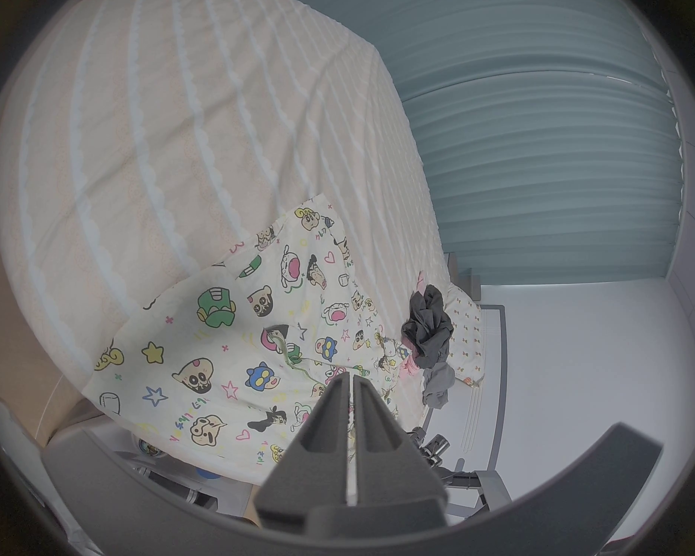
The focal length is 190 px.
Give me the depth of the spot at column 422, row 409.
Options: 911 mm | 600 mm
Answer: 911 mm
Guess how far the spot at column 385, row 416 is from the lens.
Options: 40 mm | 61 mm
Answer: 61 mm
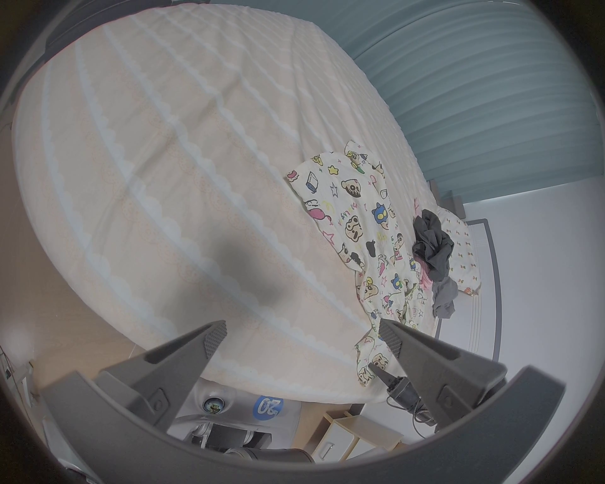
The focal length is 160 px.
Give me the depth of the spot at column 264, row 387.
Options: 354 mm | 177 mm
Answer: 177 mm
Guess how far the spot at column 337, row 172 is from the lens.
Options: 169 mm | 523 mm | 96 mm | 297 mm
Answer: 297 mm
